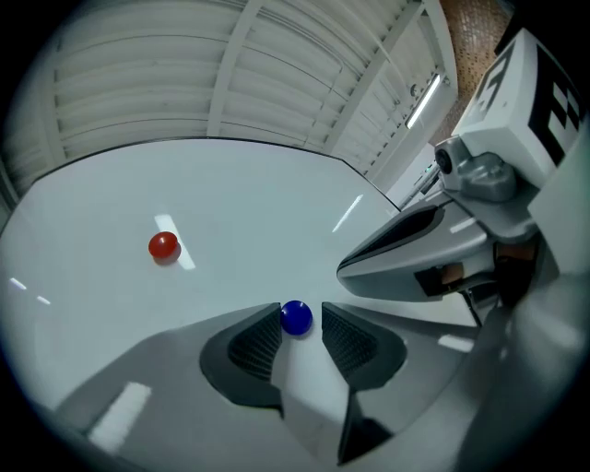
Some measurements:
Prompt: Are the camera and the spot at (191, 123) separated by more than 200 cm?
Response: No

Prompt: What's the distance from my viewpoint to the spot at (357, 189)? (Unit: centimetres) Roughly is fine. Answer in a sentence.
Response: I'd say 39 cm.

Prompt: Camera-to-spot at (346, 230) range? (Unit: centimetres) Roughly is fine. Tell me briefly.
Response: About 23 cm.

Prompt: Tell me which of the spot at (177, 217) and the spot at (385, 161) sits nearer to the lens. Tell me briefly.
Response: The spot at (177, 217).

